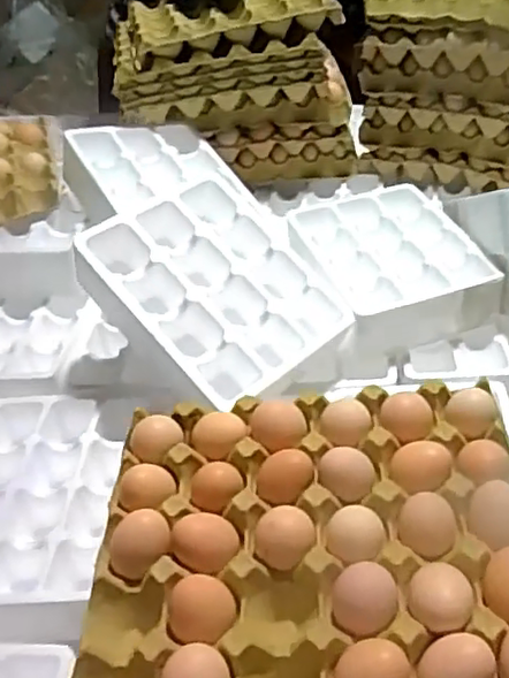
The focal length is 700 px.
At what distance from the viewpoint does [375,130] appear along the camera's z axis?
1.066m

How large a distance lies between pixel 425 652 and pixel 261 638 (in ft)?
0.327

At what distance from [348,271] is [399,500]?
394mm

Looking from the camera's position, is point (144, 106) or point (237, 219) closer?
point (237, 219)

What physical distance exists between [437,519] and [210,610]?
0.530 feet

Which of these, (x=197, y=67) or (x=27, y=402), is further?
(x=197, y=67)

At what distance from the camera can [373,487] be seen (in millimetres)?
486

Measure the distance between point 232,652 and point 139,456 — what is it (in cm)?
17.7

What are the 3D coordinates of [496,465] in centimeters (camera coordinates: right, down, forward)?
(17.8, 9.3, 49.1)

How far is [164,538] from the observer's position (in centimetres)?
47.8

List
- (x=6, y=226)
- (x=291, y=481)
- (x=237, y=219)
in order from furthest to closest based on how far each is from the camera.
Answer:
(x=6, y=226)
(x=237, y=219)
(x=291, y=481)

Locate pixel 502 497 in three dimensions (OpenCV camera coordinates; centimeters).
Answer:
(17.1, 10.9, 46.1)

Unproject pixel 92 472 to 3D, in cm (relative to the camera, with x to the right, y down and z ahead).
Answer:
(-15.7, 13.2, 71.4)

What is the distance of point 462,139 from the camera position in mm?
999

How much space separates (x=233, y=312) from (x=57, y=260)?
0.272 m

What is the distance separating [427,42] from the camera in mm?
943

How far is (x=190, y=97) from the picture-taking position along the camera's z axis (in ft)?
3.220

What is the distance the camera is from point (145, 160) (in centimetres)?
97.3

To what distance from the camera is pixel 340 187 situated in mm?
1105

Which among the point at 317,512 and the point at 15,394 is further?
the point at 15,394

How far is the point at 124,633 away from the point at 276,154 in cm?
79.0

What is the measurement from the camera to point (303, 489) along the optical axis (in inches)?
19.51

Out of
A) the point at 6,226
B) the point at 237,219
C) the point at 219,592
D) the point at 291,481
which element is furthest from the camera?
the point at 6,226
